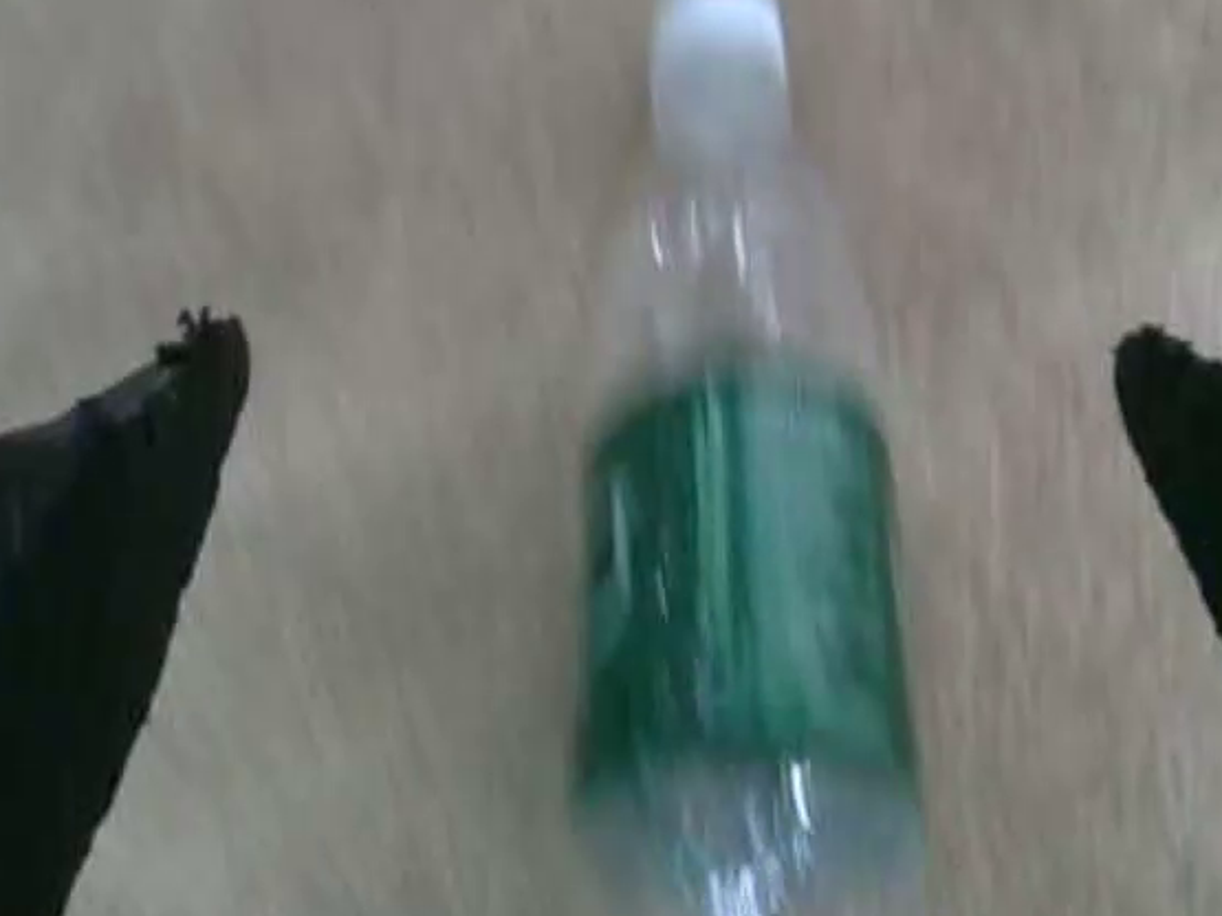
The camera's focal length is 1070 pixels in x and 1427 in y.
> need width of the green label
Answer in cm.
Around 5.1 centimetres.
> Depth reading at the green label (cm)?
Around 16.4 centimetres.
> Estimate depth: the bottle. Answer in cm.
Around 15.9 centimetres.
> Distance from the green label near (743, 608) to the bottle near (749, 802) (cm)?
Around 2.1 centimetres.
